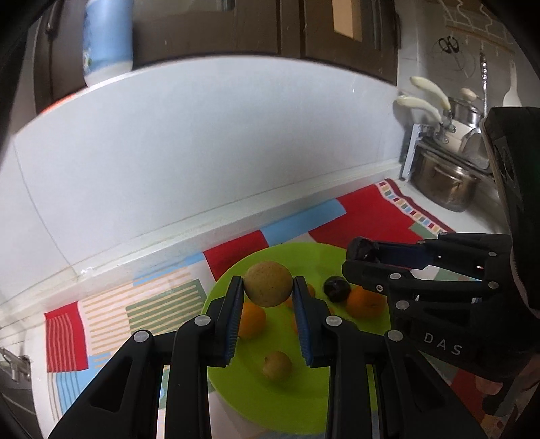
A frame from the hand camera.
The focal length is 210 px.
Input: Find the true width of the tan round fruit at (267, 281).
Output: Approximately 2.6 centimetres.
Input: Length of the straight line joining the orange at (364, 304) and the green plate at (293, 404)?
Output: ~11.3 centimetres
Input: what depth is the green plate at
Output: Estimated at 12.4 centimetres.
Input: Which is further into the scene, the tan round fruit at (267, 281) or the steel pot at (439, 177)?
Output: I think the steel pot.
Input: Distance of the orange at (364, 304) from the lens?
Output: Approximately 17.3 centimetres.
